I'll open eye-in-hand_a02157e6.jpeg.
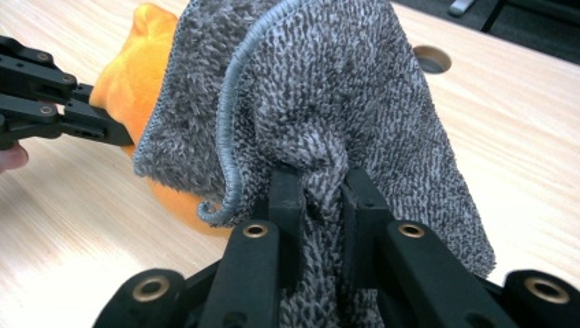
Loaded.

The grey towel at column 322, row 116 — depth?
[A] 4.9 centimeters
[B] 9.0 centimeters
[B] 9.0 centimeters
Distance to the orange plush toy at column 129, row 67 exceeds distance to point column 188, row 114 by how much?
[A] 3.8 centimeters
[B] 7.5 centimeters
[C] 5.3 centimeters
[B] 7.5 centimeters
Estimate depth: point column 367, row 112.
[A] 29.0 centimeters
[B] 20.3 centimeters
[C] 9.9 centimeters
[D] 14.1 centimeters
[C] 9.9 centimeters
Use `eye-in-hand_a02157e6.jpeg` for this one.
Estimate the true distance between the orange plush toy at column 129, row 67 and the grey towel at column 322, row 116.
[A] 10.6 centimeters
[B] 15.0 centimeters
[B] 15.0 centimeters
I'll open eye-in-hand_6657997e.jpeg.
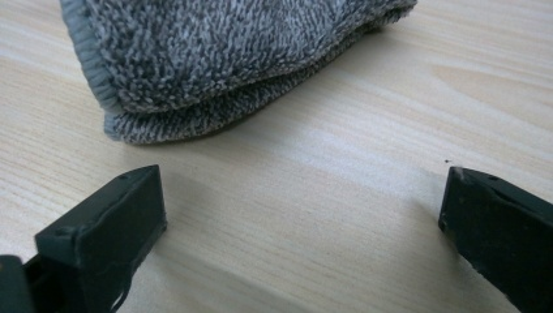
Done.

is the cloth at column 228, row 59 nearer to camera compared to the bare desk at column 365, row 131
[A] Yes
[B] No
[A] Yes
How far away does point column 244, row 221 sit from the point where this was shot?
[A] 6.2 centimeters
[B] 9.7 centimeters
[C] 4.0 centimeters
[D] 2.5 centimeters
[B] 9.7 centimeters
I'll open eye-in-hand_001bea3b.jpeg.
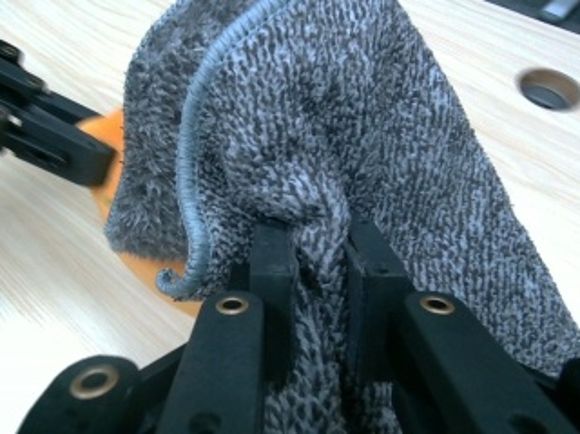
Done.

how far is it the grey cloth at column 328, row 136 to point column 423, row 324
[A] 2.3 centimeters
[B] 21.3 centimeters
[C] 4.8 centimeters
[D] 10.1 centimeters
[C] 4.8 centimeters
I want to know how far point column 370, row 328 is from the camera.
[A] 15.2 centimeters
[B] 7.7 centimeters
[B] 7.7 centimeters
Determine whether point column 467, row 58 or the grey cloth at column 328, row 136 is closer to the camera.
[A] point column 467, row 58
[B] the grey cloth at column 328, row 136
[B] the grey cloth at column 328, row 136
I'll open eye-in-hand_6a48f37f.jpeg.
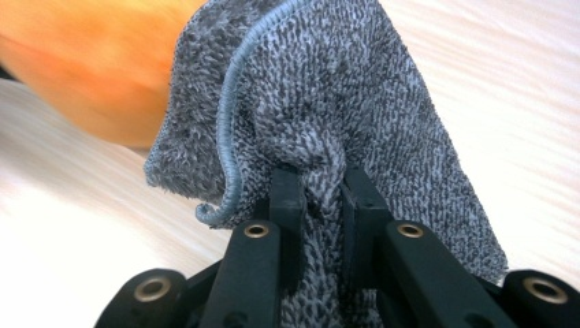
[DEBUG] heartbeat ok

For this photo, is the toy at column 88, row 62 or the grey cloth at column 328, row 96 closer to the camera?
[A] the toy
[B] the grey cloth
[B] the grey cloth
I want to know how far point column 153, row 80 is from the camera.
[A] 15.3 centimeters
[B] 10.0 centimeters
[A] 15.3 centimeters
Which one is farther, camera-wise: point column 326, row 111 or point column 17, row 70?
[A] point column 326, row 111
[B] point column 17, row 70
[B] point column 17, row 70
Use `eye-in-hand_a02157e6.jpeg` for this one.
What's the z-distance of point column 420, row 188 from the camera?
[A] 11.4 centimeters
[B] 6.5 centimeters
[A] 11.4 centimeters
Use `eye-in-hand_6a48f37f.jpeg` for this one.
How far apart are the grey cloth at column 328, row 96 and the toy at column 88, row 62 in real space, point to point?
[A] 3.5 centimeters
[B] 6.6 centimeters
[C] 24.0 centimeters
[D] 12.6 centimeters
[D] 12.6 centimeters
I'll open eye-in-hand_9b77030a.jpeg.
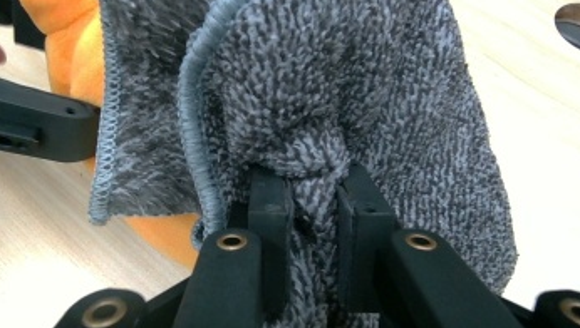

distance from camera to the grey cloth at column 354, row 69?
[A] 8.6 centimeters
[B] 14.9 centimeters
[A] 8.6 centimeters
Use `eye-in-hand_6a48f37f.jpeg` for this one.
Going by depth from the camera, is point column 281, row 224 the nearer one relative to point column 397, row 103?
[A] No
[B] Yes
[B] Yes
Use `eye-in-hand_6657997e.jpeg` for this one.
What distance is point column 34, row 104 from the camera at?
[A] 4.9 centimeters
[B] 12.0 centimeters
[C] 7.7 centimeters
[B] 12.0 centimeters
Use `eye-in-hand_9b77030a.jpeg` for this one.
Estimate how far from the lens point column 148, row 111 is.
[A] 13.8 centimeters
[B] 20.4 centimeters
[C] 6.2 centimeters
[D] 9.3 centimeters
[D] 9.3 centimeters
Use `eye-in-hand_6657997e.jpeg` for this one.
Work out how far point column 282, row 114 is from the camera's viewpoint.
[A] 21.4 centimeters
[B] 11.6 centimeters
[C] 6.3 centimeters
[B] 11.6 centimeters
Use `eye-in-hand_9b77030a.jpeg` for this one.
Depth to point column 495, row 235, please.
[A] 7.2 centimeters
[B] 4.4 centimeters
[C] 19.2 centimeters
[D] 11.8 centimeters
[D] 11.8 centimeters
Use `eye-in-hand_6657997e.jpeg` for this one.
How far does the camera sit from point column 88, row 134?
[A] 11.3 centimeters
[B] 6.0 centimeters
[A] 11.3 centimeters
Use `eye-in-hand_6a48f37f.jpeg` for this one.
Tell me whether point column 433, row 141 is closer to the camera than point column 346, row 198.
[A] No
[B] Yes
[A] No
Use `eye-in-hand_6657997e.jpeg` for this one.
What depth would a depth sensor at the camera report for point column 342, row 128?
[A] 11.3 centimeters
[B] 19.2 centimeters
[A] 11.3 centimeters
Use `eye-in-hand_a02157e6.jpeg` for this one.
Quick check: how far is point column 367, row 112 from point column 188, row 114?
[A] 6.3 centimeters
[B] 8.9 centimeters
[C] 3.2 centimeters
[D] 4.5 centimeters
[A] 6.3 centimeters
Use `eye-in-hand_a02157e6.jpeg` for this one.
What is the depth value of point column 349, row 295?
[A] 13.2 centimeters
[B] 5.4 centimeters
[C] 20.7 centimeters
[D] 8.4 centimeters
[D] 8.4 centimeters
